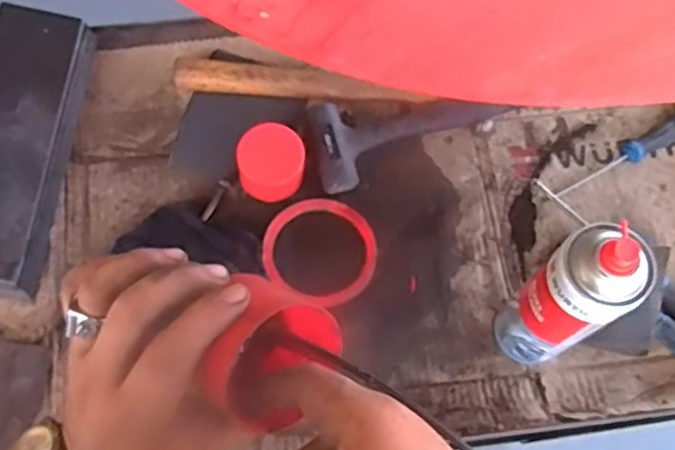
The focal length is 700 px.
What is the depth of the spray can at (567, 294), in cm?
55.3
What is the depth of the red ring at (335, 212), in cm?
68.7
